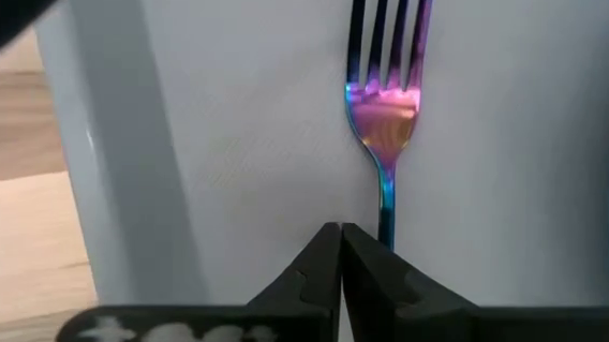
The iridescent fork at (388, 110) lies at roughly 115 mm from the camera.
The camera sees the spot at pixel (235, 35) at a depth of 116 mm.
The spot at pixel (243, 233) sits 114 mm from the camera.
